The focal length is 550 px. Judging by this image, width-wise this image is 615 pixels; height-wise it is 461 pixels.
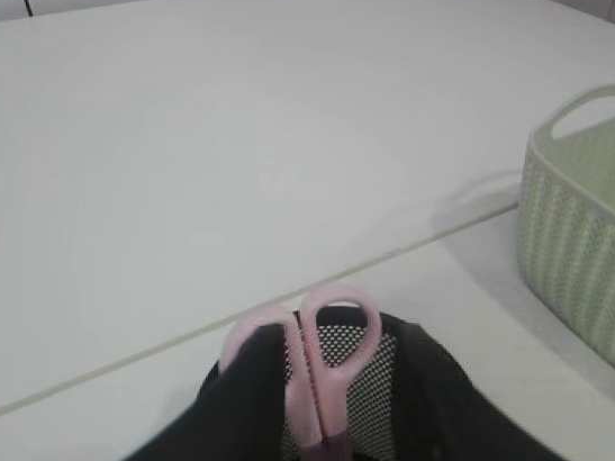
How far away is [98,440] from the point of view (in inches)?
10.48

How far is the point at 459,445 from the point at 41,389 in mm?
268

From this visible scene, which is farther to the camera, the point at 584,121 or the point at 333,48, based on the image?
the point at 333,48

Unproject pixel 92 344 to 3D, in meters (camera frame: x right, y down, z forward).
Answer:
(-0.116, 0.062, 0.309)

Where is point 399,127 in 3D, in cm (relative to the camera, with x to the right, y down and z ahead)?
(8.2, -9.1, 48.6)

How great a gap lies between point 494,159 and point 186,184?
24.6 cm

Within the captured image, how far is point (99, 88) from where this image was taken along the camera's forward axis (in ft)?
1.802

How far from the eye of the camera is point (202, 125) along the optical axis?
0.492 metres

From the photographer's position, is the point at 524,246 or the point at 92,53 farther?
the point at 92,53

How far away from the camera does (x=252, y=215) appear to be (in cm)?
39.3

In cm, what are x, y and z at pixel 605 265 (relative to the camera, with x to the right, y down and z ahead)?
(13.9, 1.6, 25.5)

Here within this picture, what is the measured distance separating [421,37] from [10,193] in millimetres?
466

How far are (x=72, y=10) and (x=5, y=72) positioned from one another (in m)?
0.231

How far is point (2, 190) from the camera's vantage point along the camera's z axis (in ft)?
1.376

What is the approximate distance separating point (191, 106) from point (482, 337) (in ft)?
1.129

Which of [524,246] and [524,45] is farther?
[524,45]

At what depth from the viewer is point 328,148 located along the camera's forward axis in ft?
1.512

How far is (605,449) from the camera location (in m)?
0.256

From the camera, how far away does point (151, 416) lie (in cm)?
27.4

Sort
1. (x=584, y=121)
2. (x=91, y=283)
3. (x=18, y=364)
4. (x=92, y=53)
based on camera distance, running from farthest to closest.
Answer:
(x=92, y=53) → (x=584, y=121) → (x=91, y=283) → (x=18, y=364)

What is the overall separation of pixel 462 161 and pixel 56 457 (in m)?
0.341

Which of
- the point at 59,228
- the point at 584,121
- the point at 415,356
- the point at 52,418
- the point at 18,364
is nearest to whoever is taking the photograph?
the point at 415,356

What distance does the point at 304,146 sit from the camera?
0.463 meters
